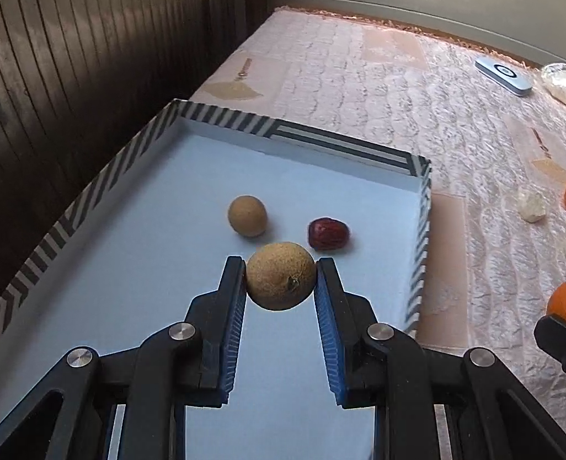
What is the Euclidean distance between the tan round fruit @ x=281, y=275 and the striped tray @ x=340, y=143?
0.174 m.
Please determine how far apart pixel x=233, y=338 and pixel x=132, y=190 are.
0.203 m.
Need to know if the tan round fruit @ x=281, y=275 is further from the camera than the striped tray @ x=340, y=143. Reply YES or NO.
NO.
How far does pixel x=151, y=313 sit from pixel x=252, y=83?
0.285 m.
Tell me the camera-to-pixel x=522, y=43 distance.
0.595 m.
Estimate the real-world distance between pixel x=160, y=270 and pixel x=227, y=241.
0.050 m.
